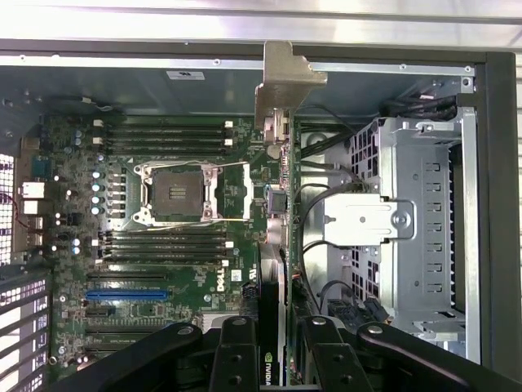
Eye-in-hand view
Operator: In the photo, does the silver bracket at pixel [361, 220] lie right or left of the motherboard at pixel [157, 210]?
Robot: right
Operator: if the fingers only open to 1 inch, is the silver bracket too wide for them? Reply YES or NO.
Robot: YES.
